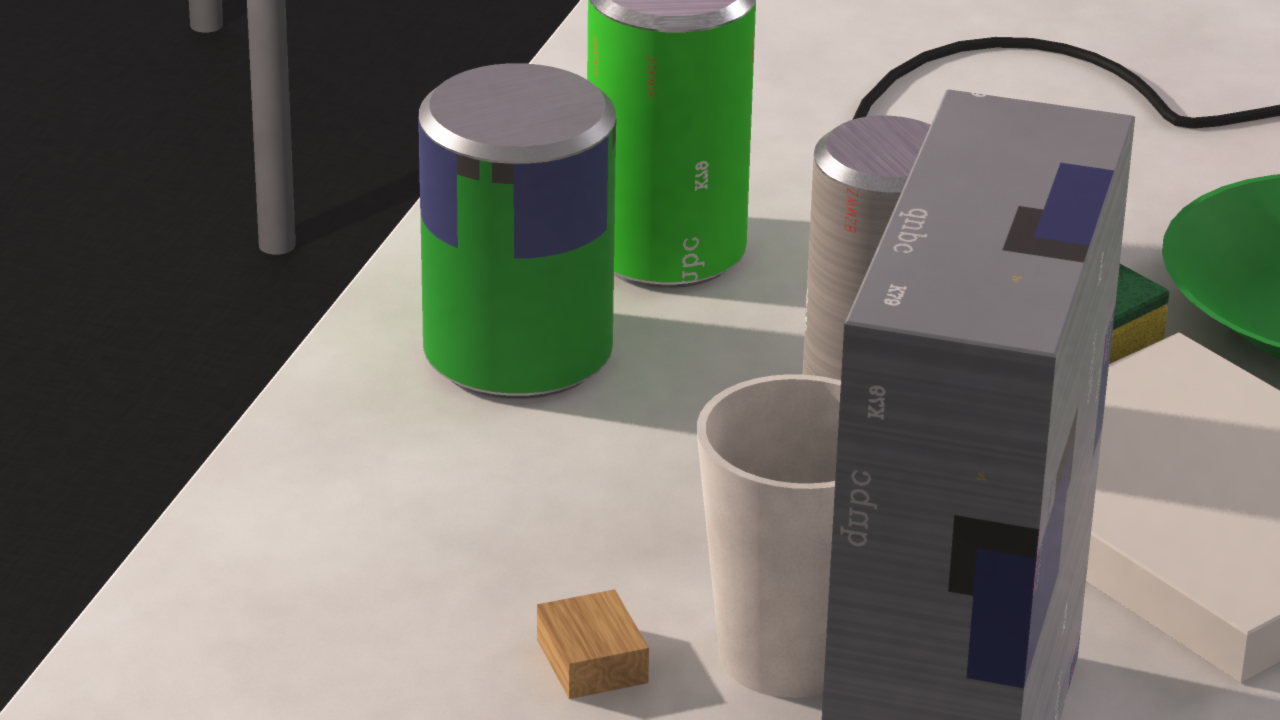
Q: what depth is the can at (517, 229) at
A: 1.27 m.
Q: the depth at the box at (976, 418)?
A: 0.97 m.
Q: Which is nearer in depth, pixel (1013, 104) or pixel (1221, 319)?
A: Pixel (1013, 104).
Q: Depth to pixel (841, 199), please.
A: 1.20 m.
Q: If I drew a straight line from the can at (517, 229) to pixel (1159, 477), how long would it be?
A: 0.25 m.
